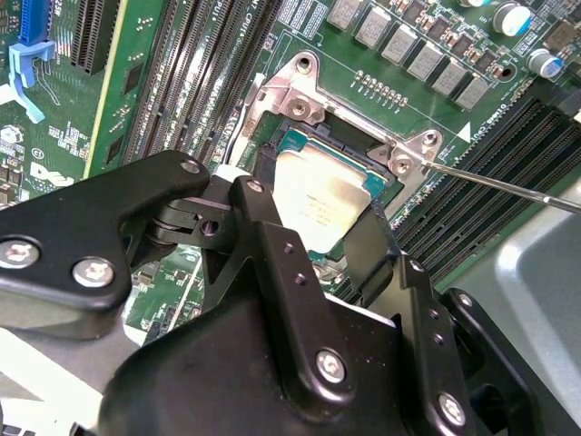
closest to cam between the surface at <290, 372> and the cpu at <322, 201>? The surface at <290, 372>
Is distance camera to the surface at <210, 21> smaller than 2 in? No
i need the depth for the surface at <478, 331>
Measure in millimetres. 105 mm
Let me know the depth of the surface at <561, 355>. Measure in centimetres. 12.7 cm
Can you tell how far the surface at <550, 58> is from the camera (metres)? 0.113 m
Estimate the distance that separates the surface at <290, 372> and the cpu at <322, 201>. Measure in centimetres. 9.6 cm
